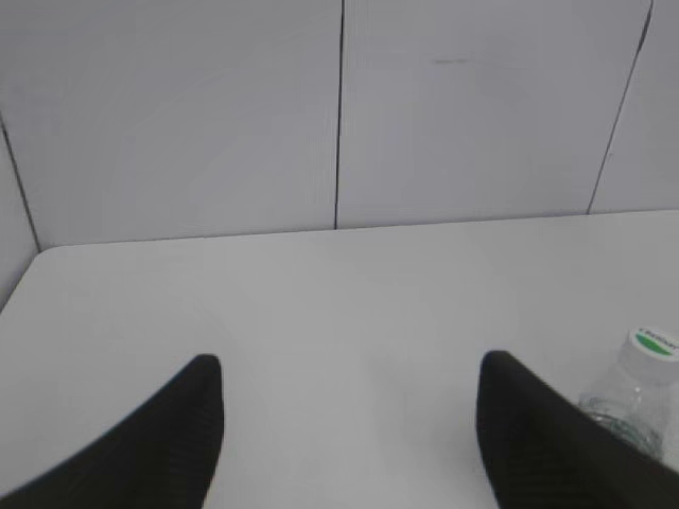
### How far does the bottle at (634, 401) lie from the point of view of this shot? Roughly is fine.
It's roughly 34 cm from the lens.

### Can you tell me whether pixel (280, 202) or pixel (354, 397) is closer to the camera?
Pixel (354, 397) is the nearer one.

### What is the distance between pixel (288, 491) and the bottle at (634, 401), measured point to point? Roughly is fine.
Close to 26 cm.

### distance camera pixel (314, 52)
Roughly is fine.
Maybe 62 cm.

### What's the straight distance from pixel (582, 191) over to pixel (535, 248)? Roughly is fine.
I get 14 cm.

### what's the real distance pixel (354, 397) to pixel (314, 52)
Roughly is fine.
I'd say 39 cm.

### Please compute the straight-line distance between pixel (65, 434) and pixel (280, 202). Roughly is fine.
Roughly 38 cm.

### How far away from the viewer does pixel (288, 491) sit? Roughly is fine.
Depth: 41 cm.

